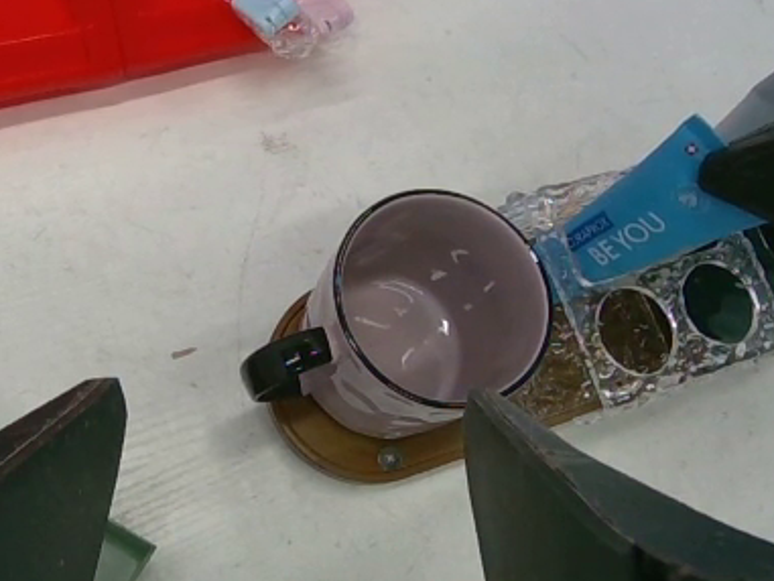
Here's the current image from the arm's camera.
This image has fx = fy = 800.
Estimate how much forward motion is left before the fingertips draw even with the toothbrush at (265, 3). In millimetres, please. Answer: 284
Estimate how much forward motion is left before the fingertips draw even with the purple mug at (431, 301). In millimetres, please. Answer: 168
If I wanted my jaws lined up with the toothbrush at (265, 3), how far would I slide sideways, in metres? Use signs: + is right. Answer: -0.025
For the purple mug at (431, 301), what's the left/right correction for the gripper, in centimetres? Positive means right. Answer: 5.8
